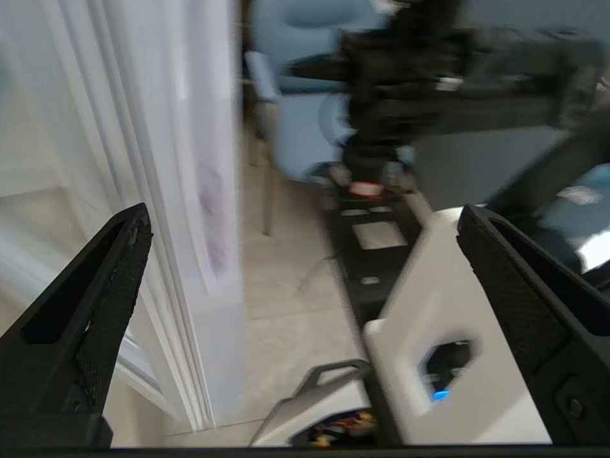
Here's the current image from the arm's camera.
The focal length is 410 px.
<question>is the camera less than 500 millimetres away from the surface at x=388, y=190</question>
<answer>no</answer>
<question>I want the one farther from the camera, the surface at x=295, y=291 or the surface at x=380, y=284.</question>
<answer>the surface at x=295, y=291</answer>
<question>How far does the surface at x=232, y=430 lie from the point of view of this shot? Roughly is fine. Say it as you would aloud.</question>
<answer>one thousand one hundred sixty-two millimetres</answer>
<question>The surface at x=379, y=97 is how far from the surface at x=295, y=291? Roughly is fine. Say it as you would aloud.</question>
<answer>one thousand one hundred eighteen millimetres</answer>
<question>What's the distance between the surface at x=315, y=340 and the surface at x=232, y=430? Roughly is fine. Say it as you would aloud.</question>
<answer>four hundred twenty-five millimetres</answer>
<question>Estimate how far the surface at x=388, y=190 lies from the surface at x=380, y=284 in the physical scene. Roughly is fine. Say it as you would aloud.</question>
<answer>one hundred sixty-three millimetres</answer>
